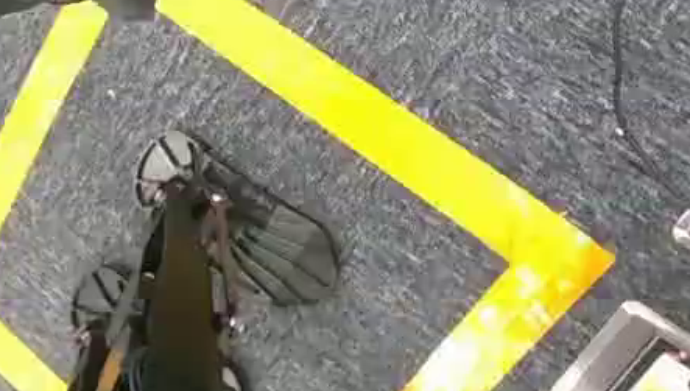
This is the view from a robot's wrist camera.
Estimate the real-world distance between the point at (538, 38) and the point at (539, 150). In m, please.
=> roughly 0.076m
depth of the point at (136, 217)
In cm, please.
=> Estimated at 56.4cm.
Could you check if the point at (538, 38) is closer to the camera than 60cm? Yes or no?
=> yes
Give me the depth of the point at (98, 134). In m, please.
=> The point at (98, 134) sits about 0.559m away.
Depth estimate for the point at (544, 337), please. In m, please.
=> It's roughly 0.504m from the lens.
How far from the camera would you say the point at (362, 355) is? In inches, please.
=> Roughly 21.1in from the viewpoint.
